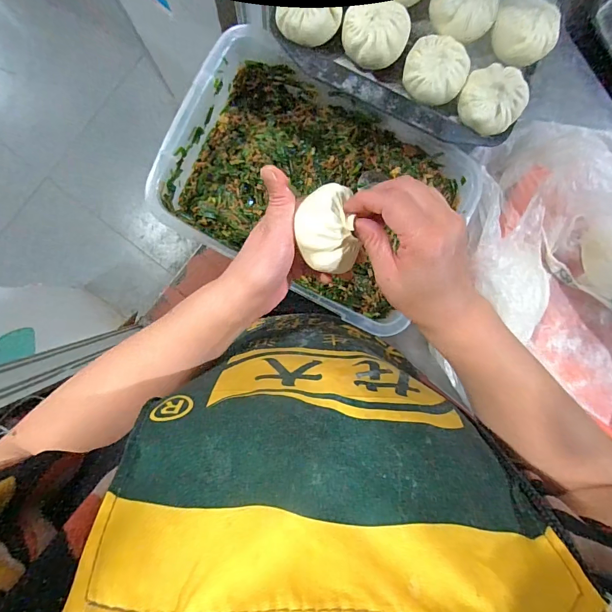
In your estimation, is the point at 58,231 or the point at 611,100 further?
the point at 58,231

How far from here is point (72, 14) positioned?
1342 millimetres

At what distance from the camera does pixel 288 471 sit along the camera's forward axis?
20.2 cm

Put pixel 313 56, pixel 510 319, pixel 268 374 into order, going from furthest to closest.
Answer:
pixel 510 319, pixel 313 56, pixel 268 374

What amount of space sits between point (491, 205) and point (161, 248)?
1.255 metres

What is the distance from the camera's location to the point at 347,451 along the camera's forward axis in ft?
0.733

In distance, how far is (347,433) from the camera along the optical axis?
0.769 ft

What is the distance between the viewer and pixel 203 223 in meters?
0.474

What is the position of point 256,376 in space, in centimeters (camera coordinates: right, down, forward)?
(-3.6, 5.1, 27.2)

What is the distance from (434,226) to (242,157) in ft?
1.082

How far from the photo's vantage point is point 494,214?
466 mm

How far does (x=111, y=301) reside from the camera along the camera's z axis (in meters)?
1.425

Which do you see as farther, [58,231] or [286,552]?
[58,231]

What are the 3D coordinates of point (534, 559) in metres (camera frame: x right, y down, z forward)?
(0.109, 0.121, 0.179)

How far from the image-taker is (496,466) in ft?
0.764

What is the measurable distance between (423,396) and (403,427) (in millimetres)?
39

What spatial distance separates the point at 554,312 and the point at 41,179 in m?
1.753

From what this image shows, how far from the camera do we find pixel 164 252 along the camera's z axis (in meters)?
1.446

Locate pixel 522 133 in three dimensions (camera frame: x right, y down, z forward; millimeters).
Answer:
(264, -210, 457)

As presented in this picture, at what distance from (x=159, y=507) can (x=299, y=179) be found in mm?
445

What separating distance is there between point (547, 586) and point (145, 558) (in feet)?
0.574

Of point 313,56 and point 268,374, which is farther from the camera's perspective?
point 313,56

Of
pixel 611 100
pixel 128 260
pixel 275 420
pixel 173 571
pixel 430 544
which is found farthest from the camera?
pixel 128 260
